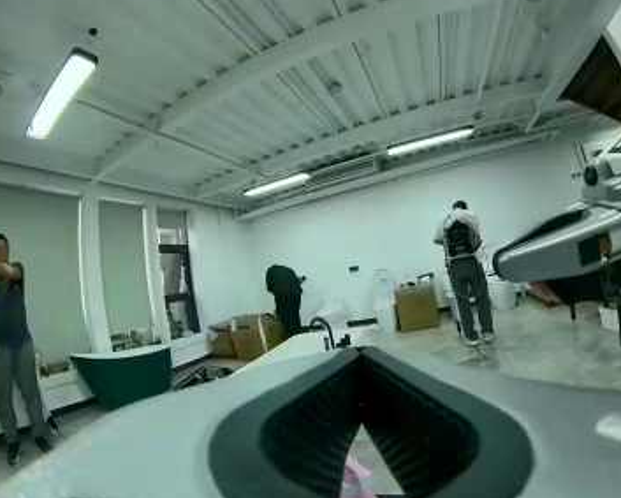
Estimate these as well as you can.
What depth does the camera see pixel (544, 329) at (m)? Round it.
Seen from the camera, pixel (544, 329) lies at a depth of 2.26 m.

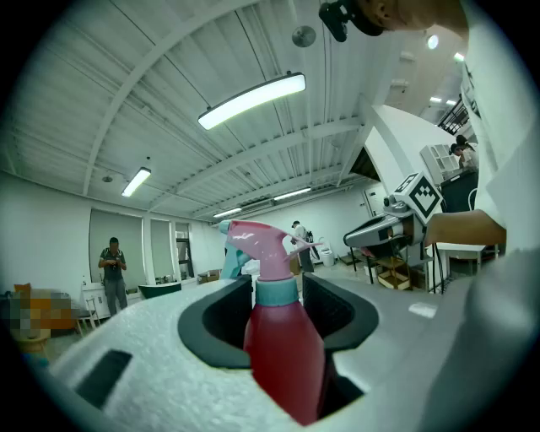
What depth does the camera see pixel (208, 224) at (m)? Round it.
Seen from the camera, pixel (208, 224) lies at a depth of 5.68 m.

